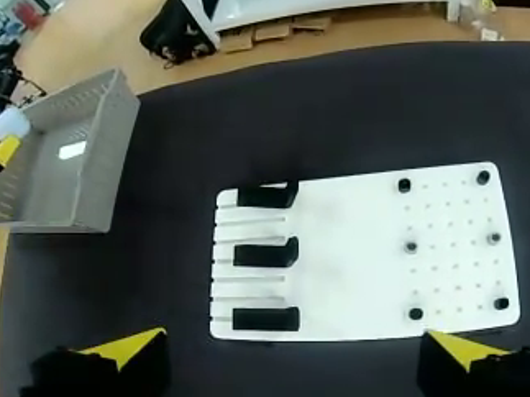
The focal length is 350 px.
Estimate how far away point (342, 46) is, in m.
1.360
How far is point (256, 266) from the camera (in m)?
0.320
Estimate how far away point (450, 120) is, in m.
0.342
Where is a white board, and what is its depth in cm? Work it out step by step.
Pixel: (355, 282)
Edges: (350, 177), (367, 339)
Span in the image = sqrt((367 - 350)^2 + (339 - 177)^2) = 163 px
Real span: about 15.6 cm
Distance from the camera = focal length * real span / span in the image = 350 * 15.6 / 163 = 33.5 cm
